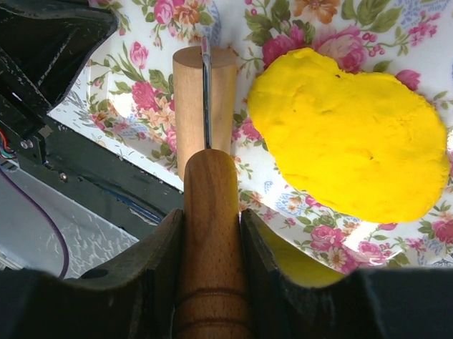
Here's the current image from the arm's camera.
Q: Tell me the distance from the camera to the slimmer wooden handle at column 213, row 320. [cm]
A: 9.7 cm
Q: How wide is the yellow dough at column 352, row 131, so I know how far to open the claw in cm?
A: 13.0 cm
Q: Estimate the camera's range to the yellow dough at column 352, row 131. [cm]
A: 19.2 cm
